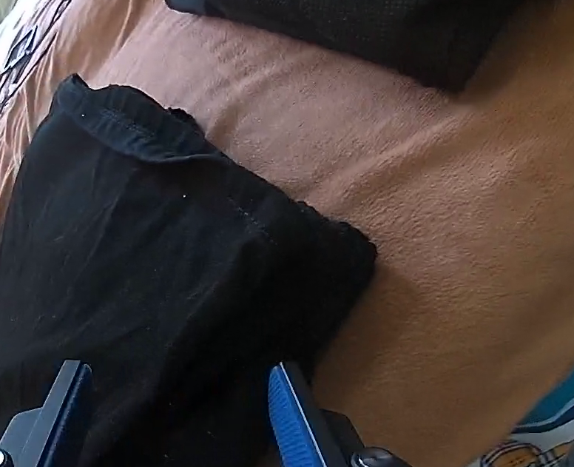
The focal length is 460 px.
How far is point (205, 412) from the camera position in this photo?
0.138 metres

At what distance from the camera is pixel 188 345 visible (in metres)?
0.130

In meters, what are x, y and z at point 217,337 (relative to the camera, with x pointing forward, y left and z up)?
(0.135, 0.020, -0.030)

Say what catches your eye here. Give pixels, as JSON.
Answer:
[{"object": "blanket", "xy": [482, 216]}]

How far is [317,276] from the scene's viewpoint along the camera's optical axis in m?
0.142

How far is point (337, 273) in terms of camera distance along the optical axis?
5.70 inches

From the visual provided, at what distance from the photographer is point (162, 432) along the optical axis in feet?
0.448

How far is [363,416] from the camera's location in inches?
5.63

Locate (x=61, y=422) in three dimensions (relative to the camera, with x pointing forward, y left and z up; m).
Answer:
(0.081, 0.044, -0.039)

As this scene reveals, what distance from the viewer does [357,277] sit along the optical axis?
14.8 cm

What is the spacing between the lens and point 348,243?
0.147m
